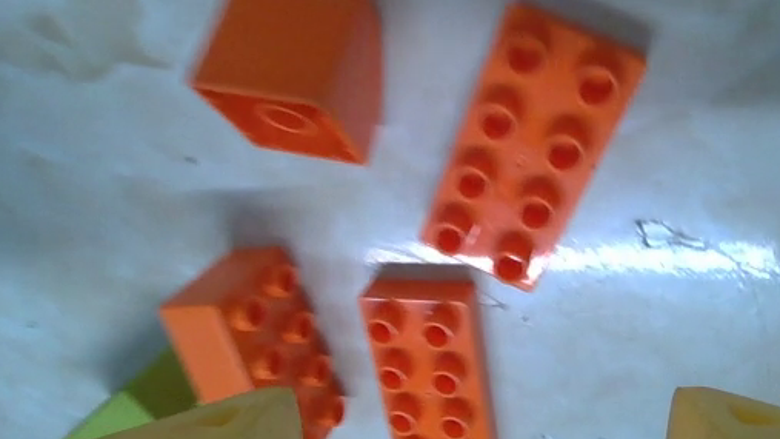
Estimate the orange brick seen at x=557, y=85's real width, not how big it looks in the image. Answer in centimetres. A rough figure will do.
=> About 3 centimetres, judging by the image.
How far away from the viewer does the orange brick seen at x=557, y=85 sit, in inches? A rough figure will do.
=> 5 inches.
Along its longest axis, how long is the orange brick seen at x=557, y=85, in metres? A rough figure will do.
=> I'd guess 0.06 metres.
